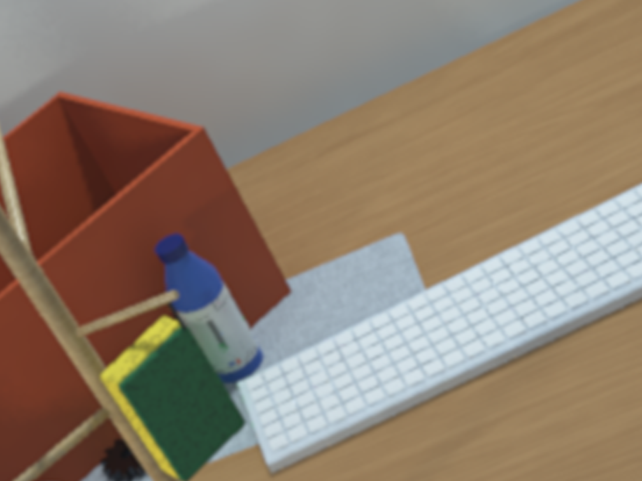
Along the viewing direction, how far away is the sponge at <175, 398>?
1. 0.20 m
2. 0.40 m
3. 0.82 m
3
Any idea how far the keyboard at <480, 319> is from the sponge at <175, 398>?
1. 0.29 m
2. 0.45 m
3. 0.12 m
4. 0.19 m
2
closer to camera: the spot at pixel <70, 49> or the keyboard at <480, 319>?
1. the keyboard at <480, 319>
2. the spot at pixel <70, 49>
1
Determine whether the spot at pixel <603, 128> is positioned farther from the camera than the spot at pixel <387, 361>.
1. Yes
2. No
1
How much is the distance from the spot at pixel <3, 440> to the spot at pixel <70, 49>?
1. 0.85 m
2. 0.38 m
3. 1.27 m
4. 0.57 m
4
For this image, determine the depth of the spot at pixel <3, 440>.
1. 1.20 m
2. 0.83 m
1
